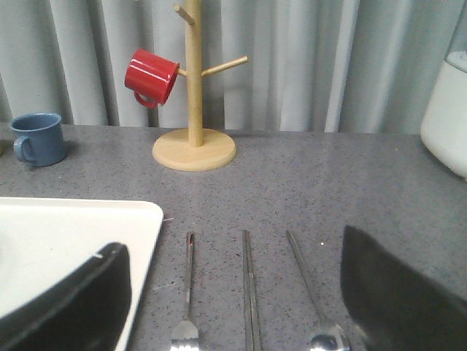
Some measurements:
[request] If a curtain were drawn across the photo starting from the right edge, would the tray at <49, 235> be hidden before the centre is?
[reply] no
[request] Rotate the picture so its left edge becomes the top. Is the fork at <185, 336> now below or above the spoon at <328, 338>?
[reply] above
[request] If the frame were rotated by one half-turn, where would the spoon at <328, 338> sit relative to the fork at <185, 336>, left or right?
[reply] left
[request] If you crop this photo a little at a time from the top edge, which of the slim shiny utensil handle at <190, 235> or the spoon at <328, 338> gets cut off first?
[reply] the slim shiny utensil handle
[request] To push the tray at <49, 235> off the nearer of the photo's left and right edges, which side of it do I poke, left or right?
[reply] right
